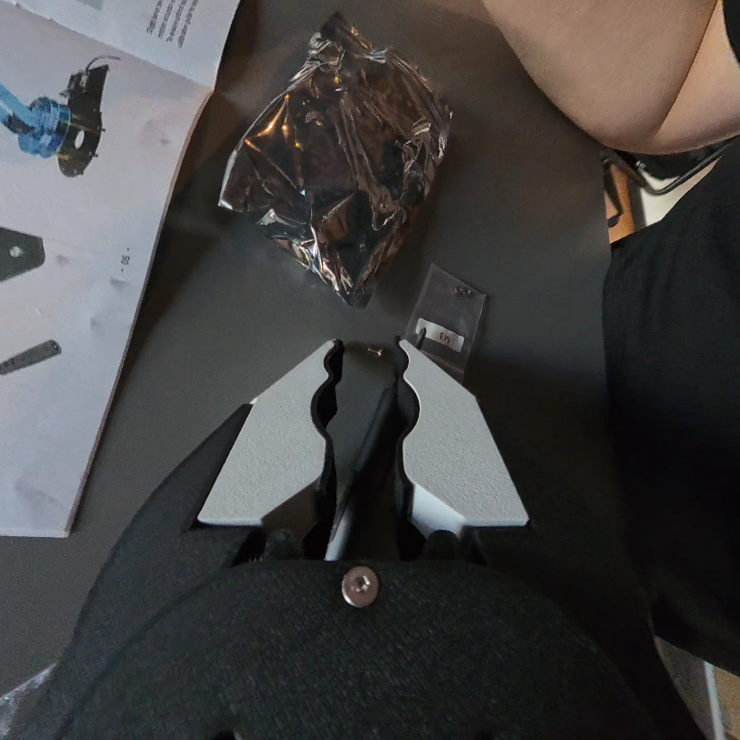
From the viewpoint of this photo, the spot at 708,161 is 1.423 meters away.
The spot at 582,295 appears at a camera distance of 0.222 meters.
The camera sees the spot at 739,597 at a depth of 0.160 meters.
The direct distance between the spot at 64,616 and the spot at 705,370 works out to 0.300 meters.
Straight-line distance, the spot at 472,147 to the spot at 582,295: 0.129 meters.
The spot at 705,370 is at a depth of 0.164 meters.
Of the spot at 472,147 and the spot at 64,616, the one sitting further away is the spot at 472,147.
Seen from the camera, the spot at 242,195 lies at a depth of 0.128 meters.
